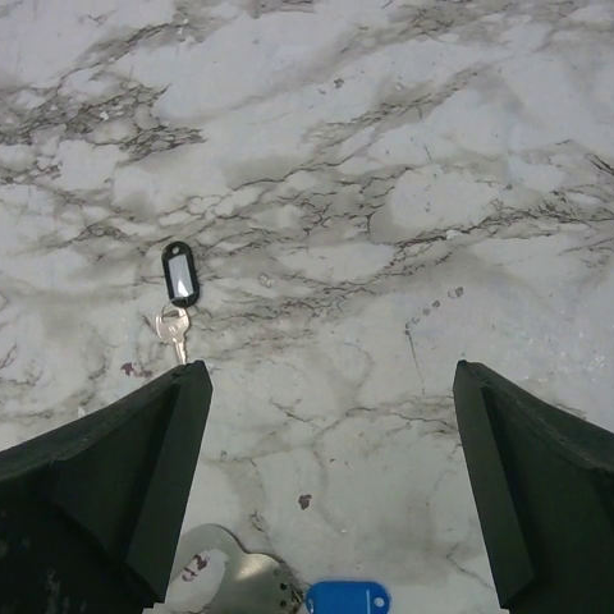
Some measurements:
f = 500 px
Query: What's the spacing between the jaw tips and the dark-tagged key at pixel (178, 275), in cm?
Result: The gap is 22.8 cm.
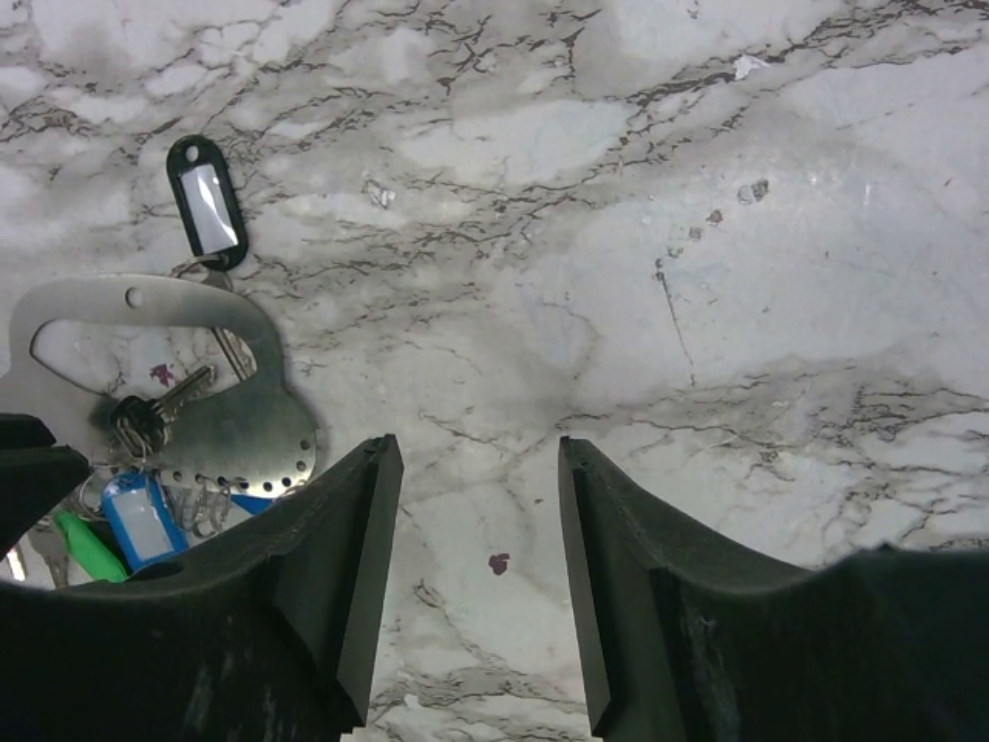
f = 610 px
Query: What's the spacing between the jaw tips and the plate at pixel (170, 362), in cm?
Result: The gap is 15.5 cm.
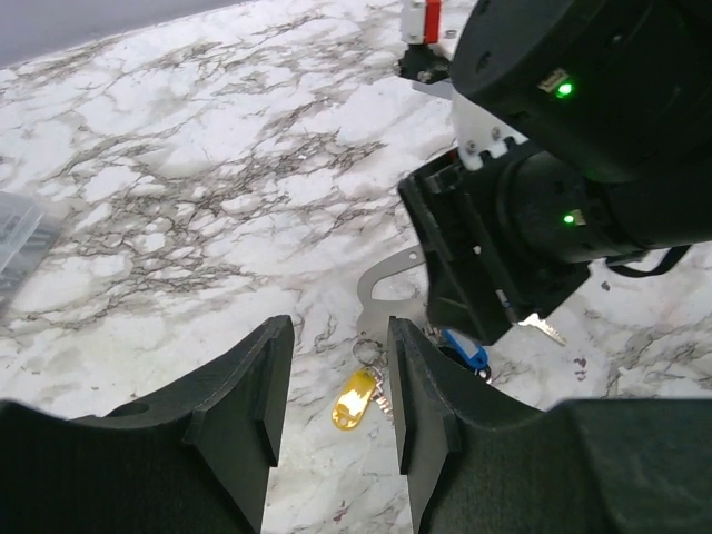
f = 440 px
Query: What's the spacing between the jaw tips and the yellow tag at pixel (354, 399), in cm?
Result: The gap is 20.8 cm.
